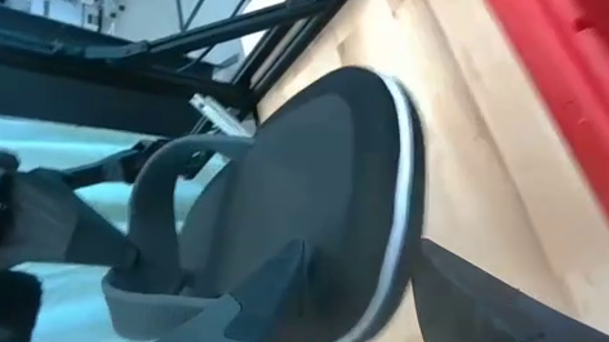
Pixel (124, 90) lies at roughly 601 millimetres from the camera.
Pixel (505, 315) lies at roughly 64 millimetres from the camera.
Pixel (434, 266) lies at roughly 87 millimetres from the camera.
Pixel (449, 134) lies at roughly 418 millimetres from the camera.
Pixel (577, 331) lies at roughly 59 millimetres from the camera.
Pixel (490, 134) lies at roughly 382 millimetres from the camera.
